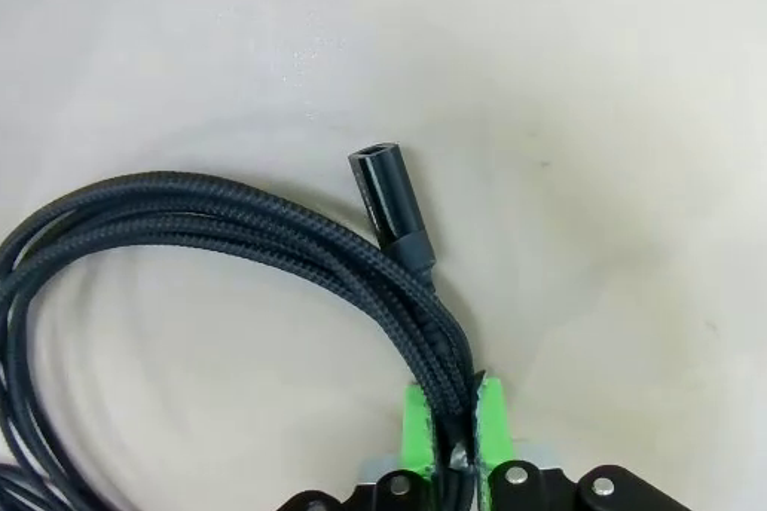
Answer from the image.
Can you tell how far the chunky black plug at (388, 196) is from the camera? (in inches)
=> It's roughly 5.1 in from the lens.
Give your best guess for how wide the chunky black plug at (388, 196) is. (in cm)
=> Maybe 1.2 cm.
